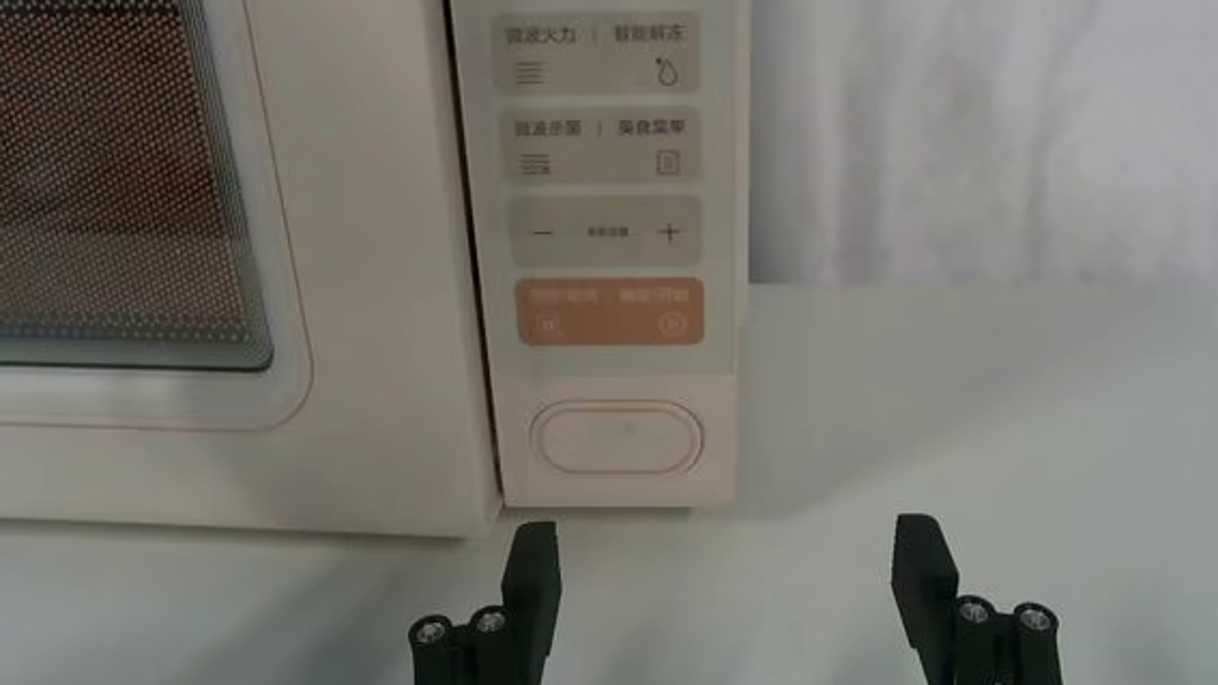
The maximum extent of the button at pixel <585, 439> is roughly 56 mm.
